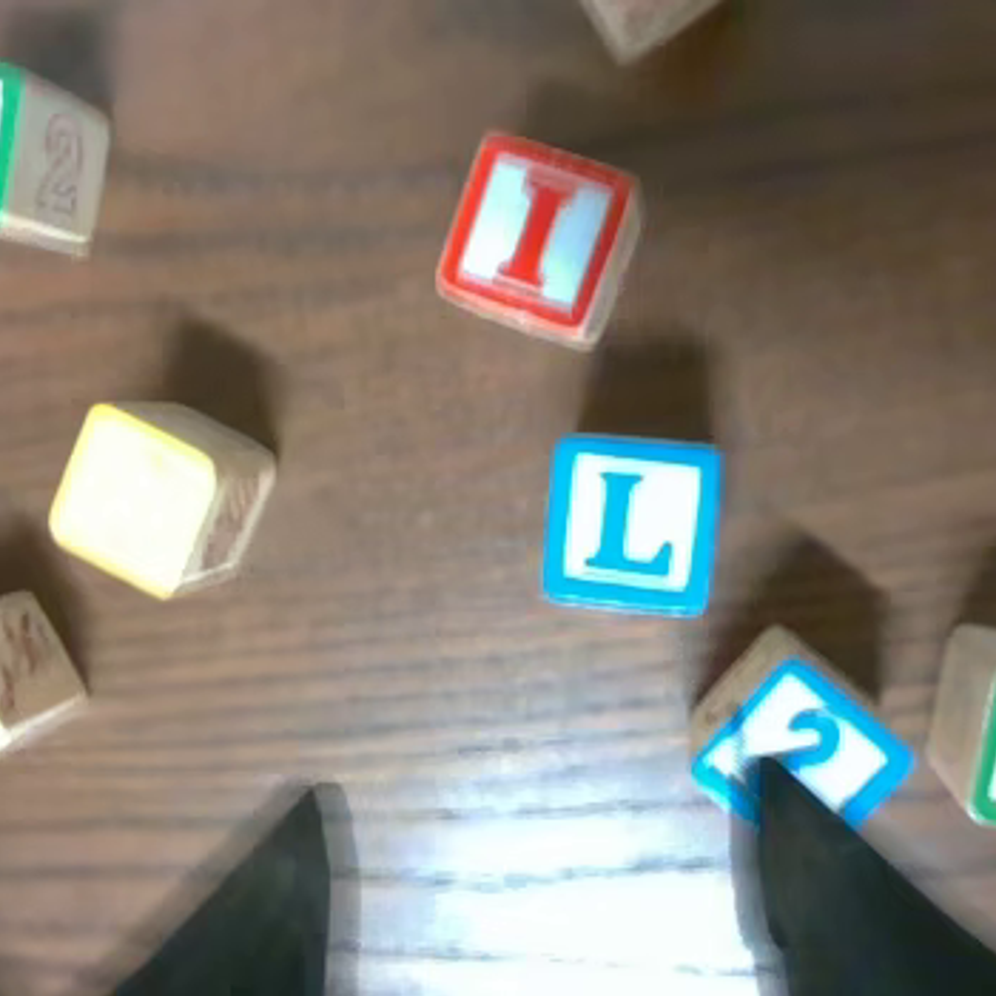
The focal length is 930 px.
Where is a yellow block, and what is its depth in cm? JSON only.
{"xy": [138, 488], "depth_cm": 18.5}
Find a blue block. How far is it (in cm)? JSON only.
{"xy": [636, 488], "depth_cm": 16.8}
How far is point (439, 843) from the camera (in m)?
0.213
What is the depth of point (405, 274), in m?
0.203
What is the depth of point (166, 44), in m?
0.208
